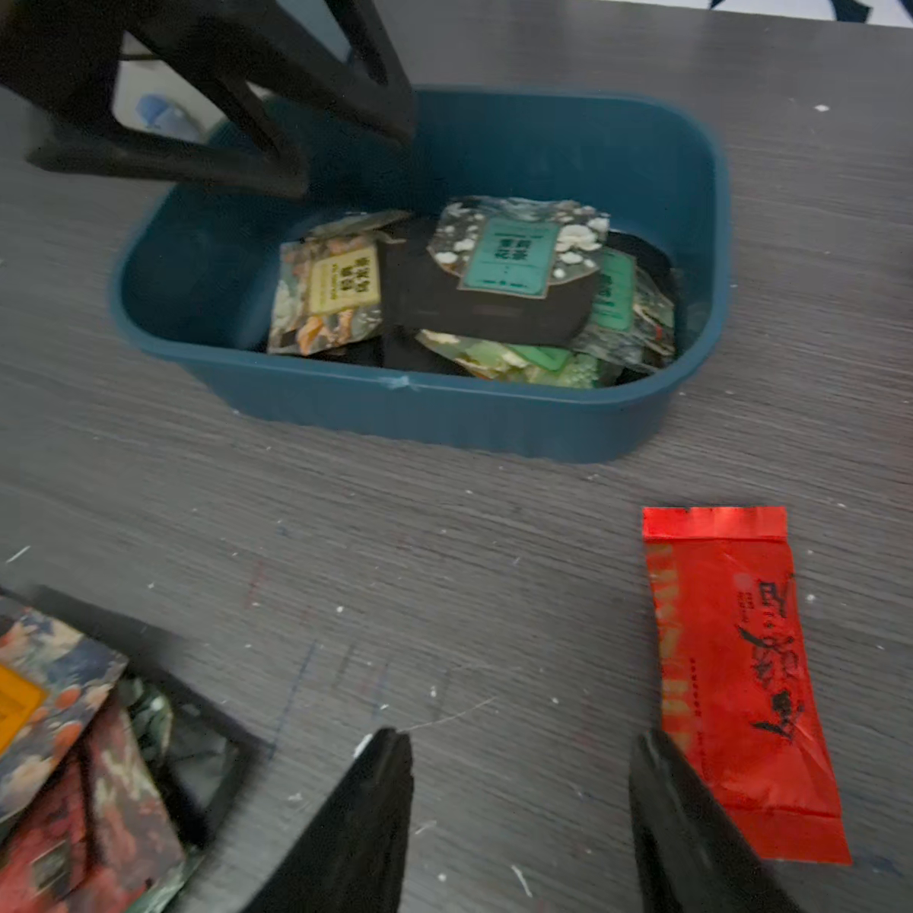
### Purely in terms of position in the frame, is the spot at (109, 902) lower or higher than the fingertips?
The spot at (109, 902) is lower in the frame.

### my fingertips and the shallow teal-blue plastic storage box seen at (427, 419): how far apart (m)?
Distance is 0.131 meters.

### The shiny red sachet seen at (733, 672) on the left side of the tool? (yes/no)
no

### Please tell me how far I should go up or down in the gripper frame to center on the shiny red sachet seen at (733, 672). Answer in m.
The gripper should go 0.049 meters down.

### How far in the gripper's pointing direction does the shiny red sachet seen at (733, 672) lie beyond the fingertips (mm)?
Around 63 millimeters to go.

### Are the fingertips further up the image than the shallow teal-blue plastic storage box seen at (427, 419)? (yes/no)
No.

